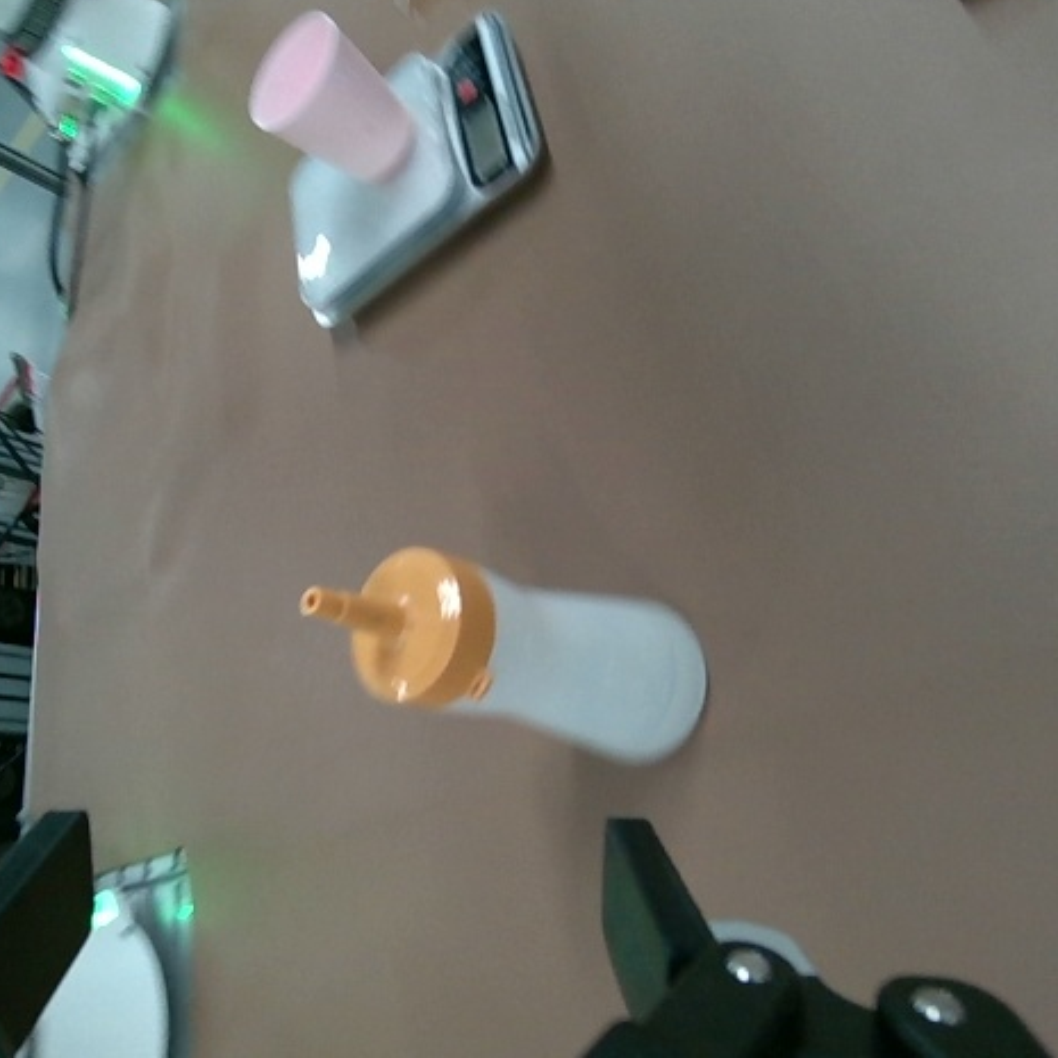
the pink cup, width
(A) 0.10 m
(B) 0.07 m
B
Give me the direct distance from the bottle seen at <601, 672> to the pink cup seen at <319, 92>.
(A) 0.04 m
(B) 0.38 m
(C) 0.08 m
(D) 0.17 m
B
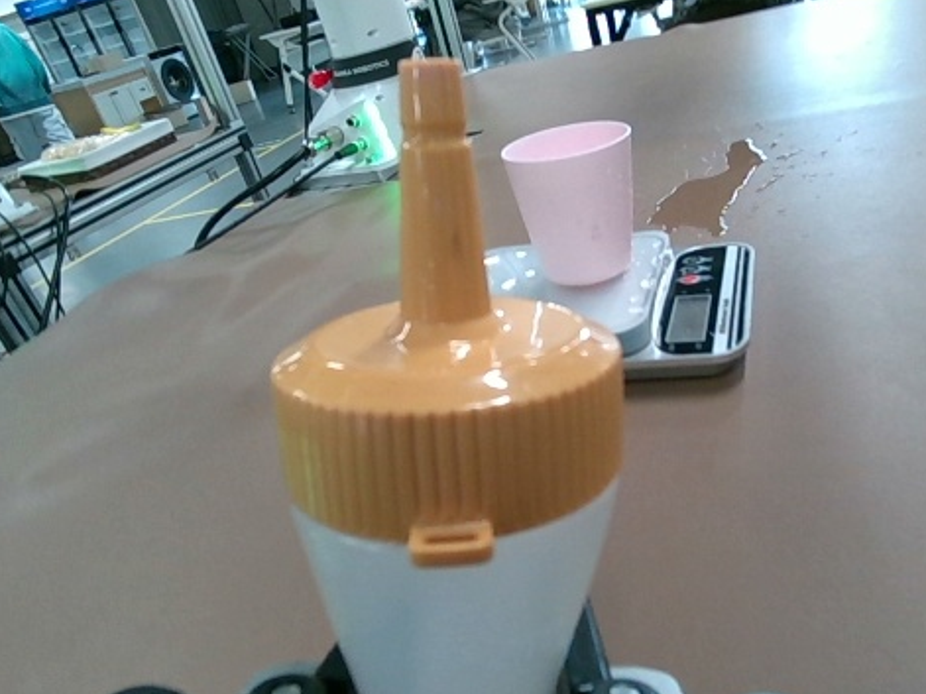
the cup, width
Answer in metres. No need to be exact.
0.07 m.
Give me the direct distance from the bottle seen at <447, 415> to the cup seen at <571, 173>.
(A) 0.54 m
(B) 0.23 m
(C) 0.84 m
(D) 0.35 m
D
